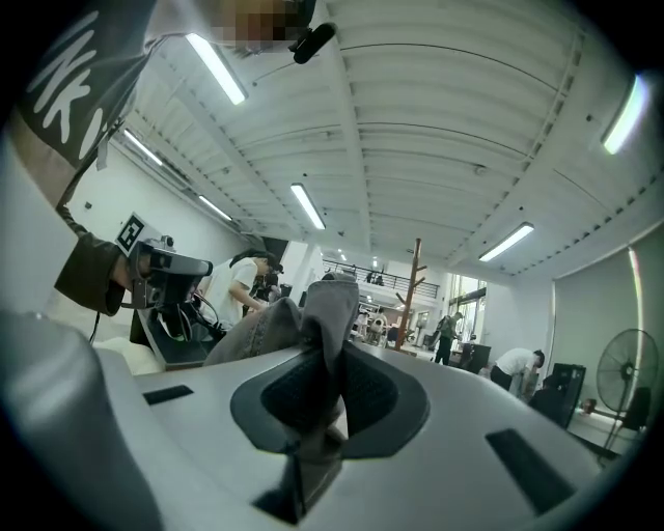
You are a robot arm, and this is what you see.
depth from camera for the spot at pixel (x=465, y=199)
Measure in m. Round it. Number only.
1.6
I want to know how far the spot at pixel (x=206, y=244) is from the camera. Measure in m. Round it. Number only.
4.4
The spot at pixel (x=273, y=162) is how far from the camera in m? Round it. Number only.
2.1
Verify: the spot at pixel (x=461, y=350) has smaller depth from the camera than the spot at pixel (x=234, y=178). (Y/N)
N
